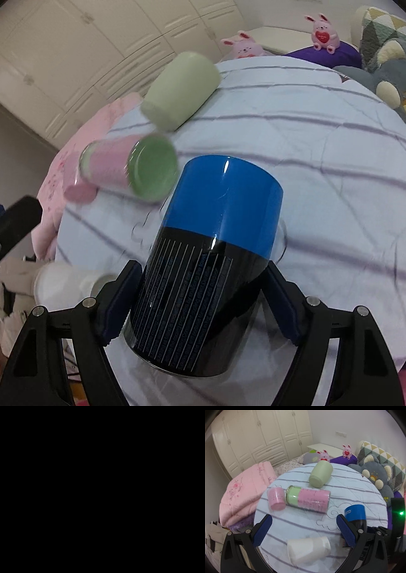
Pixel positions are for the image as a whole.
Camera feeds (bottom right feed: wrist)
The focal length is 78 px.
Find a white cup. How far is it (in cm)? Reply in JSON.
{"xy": [309, 549], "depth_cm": 12.0}
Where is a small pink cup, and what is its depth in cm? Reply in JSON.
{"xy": [276, 500], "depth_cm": 24.1}
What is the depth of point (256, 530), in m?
0.066
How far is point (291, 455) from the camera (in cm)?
180.7
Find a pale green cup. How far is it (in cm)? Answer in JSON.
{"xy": [321, 475], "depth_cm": 27.5}
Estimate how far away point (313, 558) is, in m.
0.116
